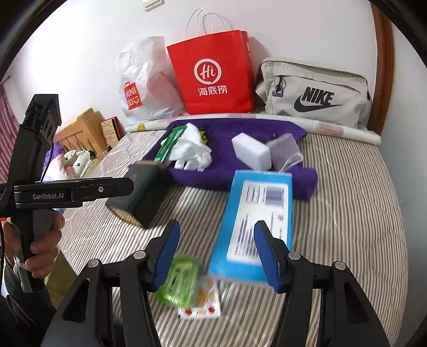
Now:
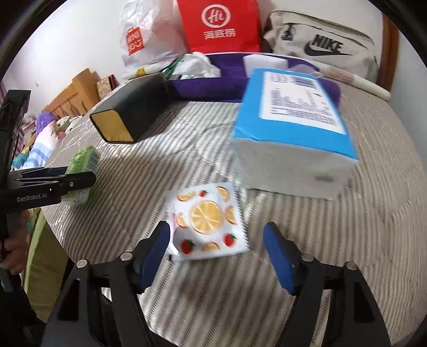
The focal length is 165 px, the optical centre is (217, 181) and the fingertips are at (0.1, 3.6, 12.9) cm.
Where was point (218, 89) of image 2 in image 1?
[208, 183]
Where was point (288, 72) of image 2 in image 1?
[266, 176]
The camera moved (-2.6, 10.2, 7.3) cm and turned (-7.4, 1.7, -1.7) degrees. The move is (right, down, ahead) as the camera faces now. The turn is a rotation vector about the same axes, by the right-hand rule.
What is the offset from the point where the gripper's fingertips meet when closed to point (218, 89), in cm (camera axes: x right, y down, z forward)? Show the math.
Match in image 1: (208, 183)
Lens distortion: too large to triangulate
Estimated depth ≈ 22.2 cm
Right of the camera ≈ 0.2 cm
Down from the camera ≈ -13.9 cm
From the fingertips = (right, down, depth) − fingertips = (0.2, -13.9, 22.2) − (0.1, 3.6, 12.9) = (0.1, -17.5, 9.3) cm
Between the fingers? no
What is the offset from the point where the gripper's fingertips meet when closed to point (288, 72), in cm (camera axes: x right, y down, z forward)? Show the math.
Match in image 1: (266, 176)
Lens distortion: too large to triangulate
Estimated depth ≈ 15.9 cm
Right of the camera ≈ 8.9 cm
Down from the camera ≈ -13.7 cm
From the fingertips = (right, down, depth) − fingertips = (8.9, -13.7, 15.9) − (0.1, 3.6, 12.9) = (8.8, -17.3, 3.0) cm
Between the fingers? no
